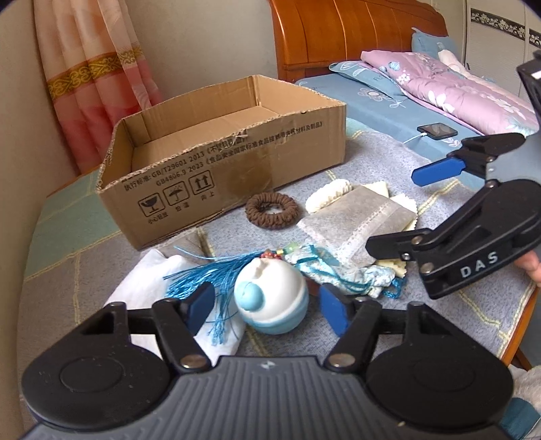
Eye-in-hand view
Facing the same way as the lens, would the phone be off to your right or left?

right

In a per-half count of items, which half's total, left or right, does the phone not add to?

left

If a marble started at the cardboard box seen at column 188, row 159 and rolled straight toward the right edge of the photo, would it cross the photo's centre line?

yes

